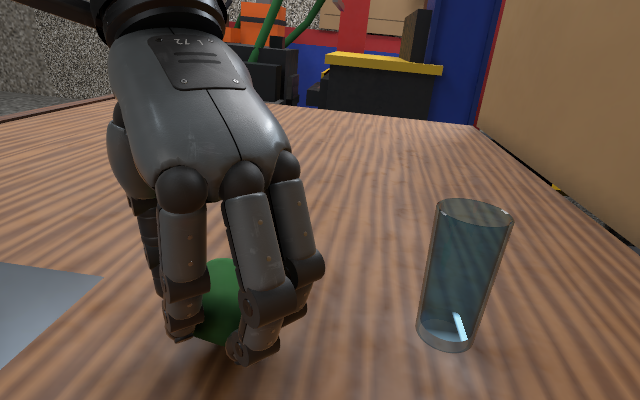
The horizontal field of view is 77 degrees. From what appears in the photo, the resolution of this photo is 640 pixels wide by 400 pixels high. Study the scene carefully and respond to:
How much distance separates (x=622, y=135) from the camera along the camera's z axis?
1.575ft

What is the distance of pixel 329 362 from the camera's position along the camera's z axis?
23.8cm

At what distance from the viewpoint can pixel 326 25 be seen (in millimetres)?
4839

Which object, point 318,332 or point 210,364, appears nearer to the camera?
point 210,364

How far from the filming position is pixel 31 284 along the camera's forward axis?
0.281 m

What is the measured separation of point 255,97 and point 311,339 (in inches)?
6.06

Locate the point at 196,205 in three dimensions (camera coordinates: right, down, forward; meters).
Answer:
(-0.046, 0.002, 0.150)

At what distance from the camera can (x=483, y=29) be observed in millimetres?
2198

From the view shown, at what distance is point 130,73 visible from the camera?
17.1 centimetres

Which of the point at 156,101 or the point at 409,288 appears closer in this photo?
the point at 156,101

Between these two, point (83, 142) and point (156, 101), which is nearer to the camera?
point (156, 101)

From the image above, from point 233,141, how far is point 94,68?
6.271 m

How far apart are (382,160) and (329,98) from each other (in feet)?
5.890

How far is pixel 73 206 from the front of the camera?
0.401 m

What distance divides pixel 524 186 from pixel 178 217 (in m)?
0.579

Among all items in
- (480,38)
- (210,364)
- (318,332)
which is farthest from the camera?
(480,38)

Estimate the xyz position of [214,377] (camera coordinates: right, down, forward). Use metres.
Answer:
(-0.058, 0.097, 0.220)

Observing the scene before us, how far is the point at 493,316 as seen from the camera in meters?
0.295

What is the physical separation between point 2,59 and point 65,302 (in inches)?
274.05

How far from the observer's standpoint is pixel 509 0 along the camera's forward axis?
935 mm

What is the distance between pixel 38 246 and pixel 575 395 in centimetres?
39.4

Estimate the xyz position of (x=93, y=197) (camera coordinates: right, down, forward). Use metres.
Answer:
(-0.239, -0.003, 0.425)

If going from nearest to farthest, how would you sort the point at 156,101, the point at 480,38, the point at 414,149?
the point at 156,101, the point at 414,149, the point at 480,38
